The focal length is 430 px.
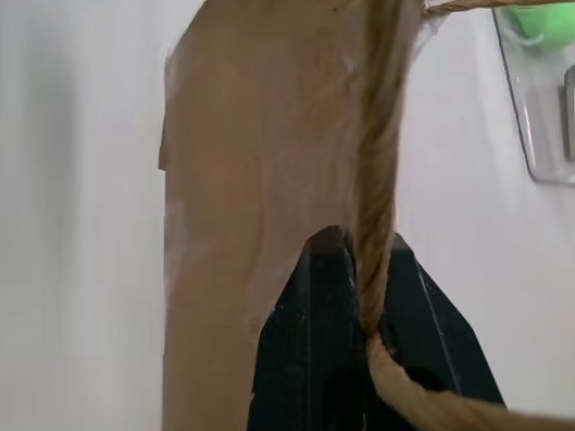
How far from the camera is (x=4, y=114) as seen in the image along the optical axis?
0.683ft

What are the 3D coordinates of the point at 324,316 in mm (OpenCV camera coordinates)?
(6, 15, 65)

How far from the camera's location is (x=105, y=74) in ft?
0.759

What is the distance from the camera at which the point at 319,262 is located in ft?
0.239

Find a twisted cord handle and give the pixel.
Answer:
[379, 154]

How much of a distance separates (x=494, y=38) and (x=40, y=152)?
0.398m

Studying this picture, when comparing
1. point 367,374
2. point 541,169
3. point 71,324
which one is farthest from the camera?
point 541,169

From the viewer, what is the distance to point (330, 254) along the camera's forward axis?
7.4cm

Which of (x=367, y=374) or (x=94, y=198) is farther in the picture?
(x=94, y=198)

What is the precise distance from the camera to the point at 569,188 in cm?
41.5

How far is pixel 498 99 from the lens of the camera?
0.391 m

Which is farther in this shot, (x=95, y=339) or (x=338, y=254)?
(x=95, y=339)

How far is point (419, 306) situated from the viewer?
6.6 centimetres

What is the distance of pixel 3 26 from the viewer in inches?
8.42

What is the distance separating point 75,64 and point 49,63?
0.039 feet

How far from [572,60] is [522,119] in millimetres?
124

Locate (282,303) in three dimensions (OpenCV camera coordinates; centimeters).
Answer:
(-0.1, 1.4, 7.1)

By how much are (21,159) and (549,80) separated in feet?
1.521
